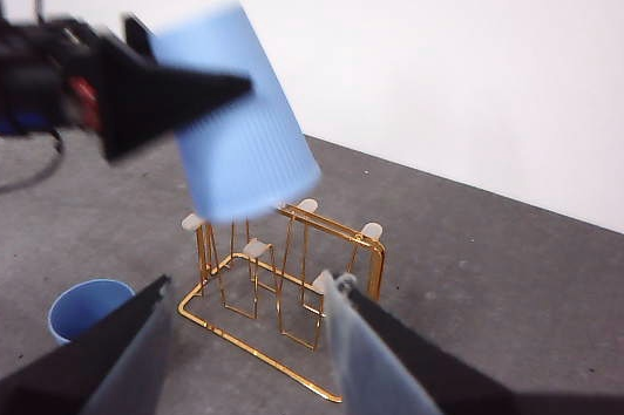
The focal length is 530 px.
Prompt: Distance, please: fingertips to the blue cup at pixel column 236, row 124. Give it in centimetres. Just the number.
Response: 18.6

